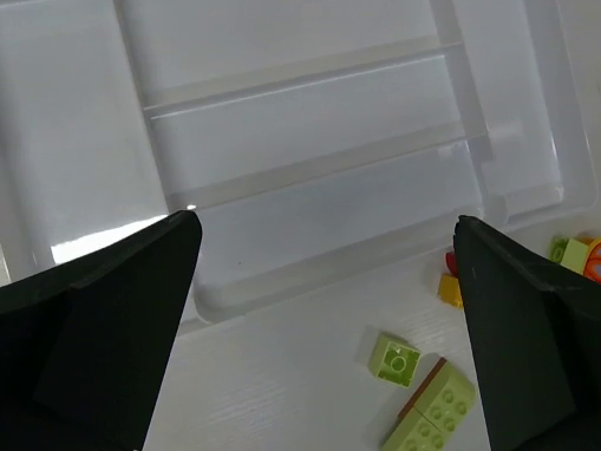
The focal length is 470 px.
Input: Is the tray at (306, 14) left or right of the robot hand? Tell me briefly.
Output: To reach the tray at (306, 14), the hand has to go left.
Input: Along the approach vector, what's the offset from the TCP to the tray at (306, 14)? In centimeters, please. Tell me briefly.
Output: The gripper's remaining advance to be level with the tray at (306, 14) is 26.7 centimeters.
